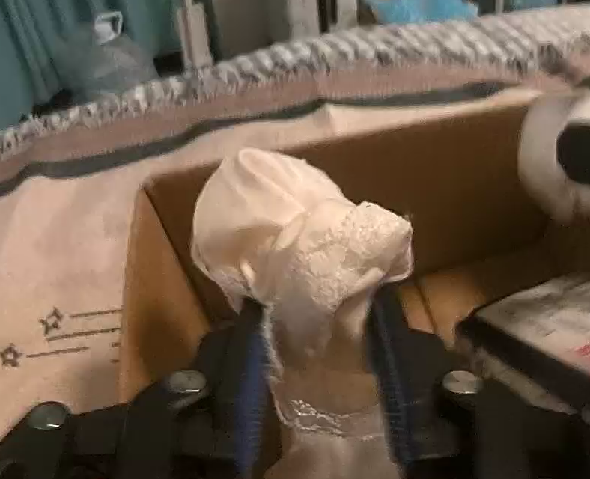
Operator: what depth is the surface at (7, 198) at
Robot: Approx. 31.7 cm.
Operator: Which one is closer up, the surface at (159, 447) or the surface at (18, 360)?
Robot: The surface at (159, 447).
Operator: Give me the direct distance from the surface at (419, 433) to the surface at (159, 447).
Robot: Approx. 4.3 cm.
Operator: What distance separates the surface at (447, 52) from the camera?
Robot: Approx. 39.5 cm.
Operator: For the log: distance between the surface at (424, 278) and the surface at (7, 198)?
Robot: Approx. 31.3 cm.
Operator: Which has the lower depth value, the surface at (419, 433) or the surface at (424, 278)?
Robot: The surface at (419, 433).
